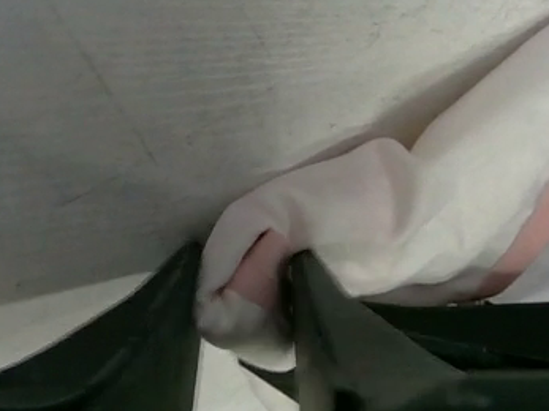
Tell me how far into the scene the white underwear @ (511, 163) sits, measured from the camera.
Approximately 15.4 cm
For this image, determine the depth of pixel (103, 285).
Approximately 14.3 cm
Who's closer to the camera, pixel (540, 274) or pixel (114, 410)?
Pixel (114, 410)
How far does pixel (116, 108) lie from the point of view of this shot?
Approximately 10.4 cm
Need to know the nearer one: pixel (155, 334) or pixel (234, 261).
Pixel (155, 334)
How much distance separates the camera from pixel (413, 5)?
Approximately 12.0 cm
